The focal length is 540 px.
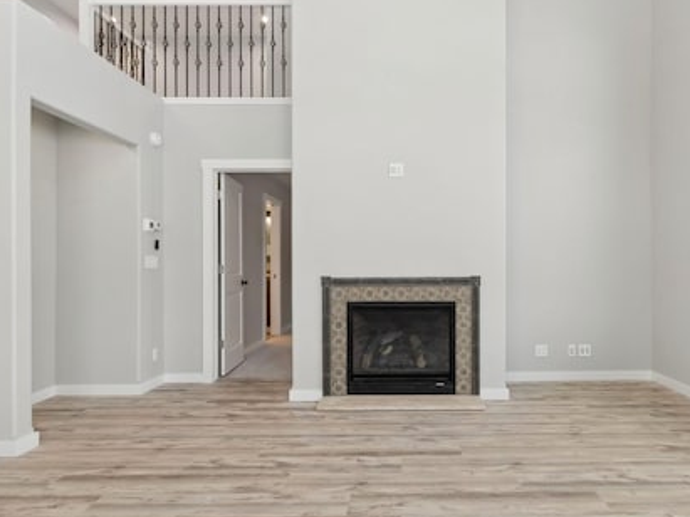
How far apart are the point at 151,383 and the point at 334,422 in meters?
2.14

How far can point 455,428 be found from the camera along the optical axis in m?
3.79

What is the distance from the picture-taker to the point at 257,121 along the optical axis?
5541 mm

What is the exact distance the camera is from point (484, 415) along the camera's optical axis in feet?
13.5

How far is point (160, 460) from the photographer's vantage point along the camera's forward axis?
11.1 ft

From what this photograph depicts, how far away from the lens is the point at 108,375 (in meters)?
5.13

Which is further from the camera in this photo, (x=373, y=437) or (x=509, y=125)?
(x=509, y=125)

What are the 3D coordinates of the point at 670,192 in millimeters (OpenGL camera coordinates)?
(3018, 617, -4740)

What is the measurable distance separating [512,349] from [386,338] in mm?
1363

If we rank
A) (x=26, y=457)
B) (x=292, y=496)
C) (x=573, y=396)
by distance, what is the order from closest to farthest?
1. (x=292, y=496)
2. (x=26, y=457)
3. (x=573, y=396)

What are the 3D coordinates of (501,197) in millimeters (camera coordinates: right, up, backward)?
(1355, 529, -4583)

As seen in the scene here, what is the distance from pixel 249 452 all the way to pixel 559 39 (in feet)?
15.3

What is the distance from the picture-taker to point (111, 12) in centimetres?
839

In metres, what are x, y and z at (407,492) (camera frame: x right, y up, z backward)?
(0.32, -1.19, -2.73)

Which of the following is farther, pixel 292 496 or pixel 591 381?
pixel 591 381

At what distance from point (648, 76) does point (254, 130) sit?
395 centimetres

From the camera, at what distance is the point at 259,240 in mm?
7780

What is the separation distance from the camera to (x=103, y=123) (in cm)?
462

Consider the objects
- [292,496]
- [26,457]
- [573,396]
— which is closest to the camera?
[292,496]

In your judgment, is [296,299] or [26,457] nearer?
[26,457]

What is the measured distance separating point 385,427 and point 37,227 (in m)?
3.44

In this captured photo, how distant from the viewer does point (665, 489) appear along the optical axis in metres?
2.61

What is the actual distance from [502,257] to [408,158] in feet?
3.88
